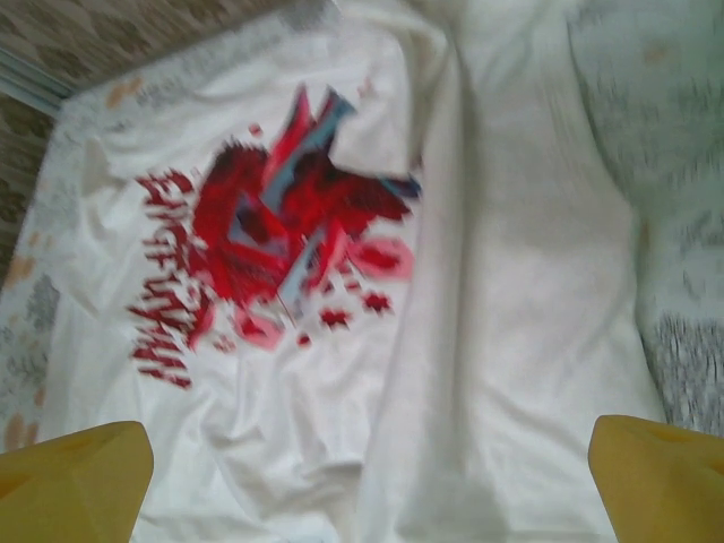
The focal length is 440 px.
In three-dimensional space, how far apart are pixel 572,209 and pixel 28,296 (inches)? 23.6in
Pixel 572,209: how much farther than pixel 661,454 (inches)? 6.1in
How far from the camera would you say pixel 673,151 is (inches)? 8.3in
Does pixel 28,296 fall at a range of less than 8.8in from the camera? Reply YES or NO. NO
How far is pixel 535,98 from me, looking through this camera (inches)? 10.1in
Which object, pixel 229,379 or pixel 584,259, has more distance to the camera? pixel 229,379
